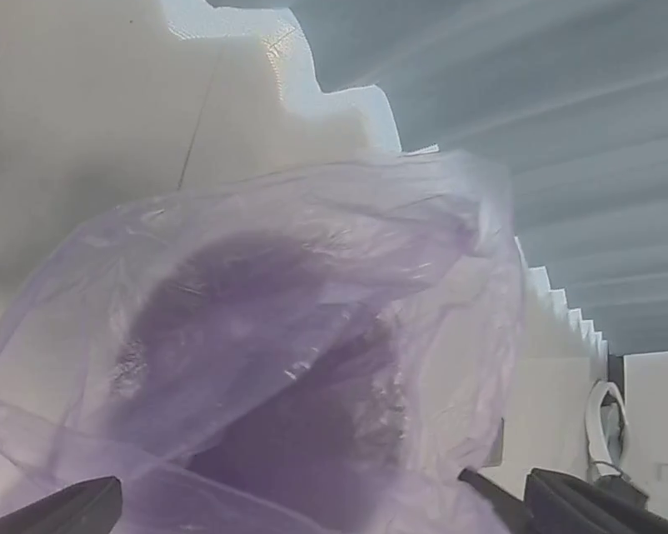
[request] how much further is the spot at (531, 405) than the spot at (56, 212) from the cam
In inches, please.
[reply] About 29.8 inches.
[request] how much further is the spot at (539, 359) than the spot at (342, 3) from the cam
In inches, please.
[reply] About 26.1 inches.
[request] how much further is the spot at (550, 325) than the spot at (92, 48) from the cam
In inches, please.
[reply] About 35.9 inches.
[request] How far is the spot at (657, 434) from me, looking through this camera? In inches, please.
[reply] Looks like 66.2 inches.
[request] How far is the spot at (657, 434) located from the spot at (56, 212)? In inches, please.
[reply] The distance is about 93.2 inches.
